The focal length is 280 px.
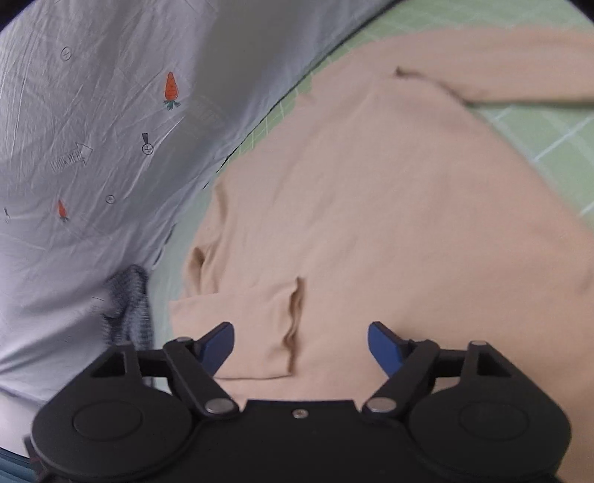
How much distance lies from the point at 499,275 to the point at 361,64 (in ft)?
0.994

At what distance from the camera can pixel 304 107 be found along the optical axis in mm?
342

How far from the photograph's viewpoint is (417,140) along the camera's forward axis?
7.13 inches

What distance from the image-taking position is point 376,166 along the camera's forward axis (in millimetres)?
201

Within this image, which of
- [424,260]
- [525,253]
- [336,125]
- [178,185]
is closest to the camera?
[525,253]

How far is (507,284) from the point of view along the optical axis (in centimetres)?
11.0

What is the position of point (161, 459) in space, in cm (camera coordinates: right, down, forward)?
(-2.6, 3.7, 3.6)

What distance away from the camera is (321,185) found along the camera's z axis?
0.243 m

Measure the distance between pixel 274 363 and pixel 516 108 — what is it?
266 mm

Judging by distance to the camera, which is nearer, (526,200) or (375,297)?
(526,200)

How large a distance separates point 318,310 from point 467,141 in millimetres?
161

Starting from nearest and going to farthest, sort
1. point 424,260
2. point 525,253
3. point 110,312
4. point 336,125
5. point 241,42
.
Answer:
point 525,253
point 424,260
point 336,125
point 241,42
point 110,312

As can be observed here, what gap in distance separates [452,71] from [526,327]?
213 millimetres

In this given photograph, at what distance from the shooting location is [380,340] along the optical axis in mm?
118

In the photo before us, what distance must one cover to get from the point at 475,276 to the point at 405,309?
0.144ft

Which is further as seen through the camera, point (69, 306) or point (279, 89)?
point (69, 306)

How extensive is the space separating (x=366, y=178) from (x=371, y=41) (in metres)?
0.259

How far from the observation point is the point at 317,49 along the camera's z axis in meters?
0.359

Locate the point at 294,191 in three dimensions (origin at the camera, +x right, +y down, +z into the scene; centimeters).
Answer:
(-0.9, -6.6, 27.3)

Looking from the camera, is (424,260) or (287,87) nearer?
(424,260)

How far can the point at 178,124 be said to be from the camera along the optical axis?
1.443 feet

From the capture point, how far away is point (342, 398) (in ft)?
0.513

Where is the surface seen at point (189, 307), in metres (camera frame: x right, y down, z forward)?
(-0.148, 0.065, 0.336)
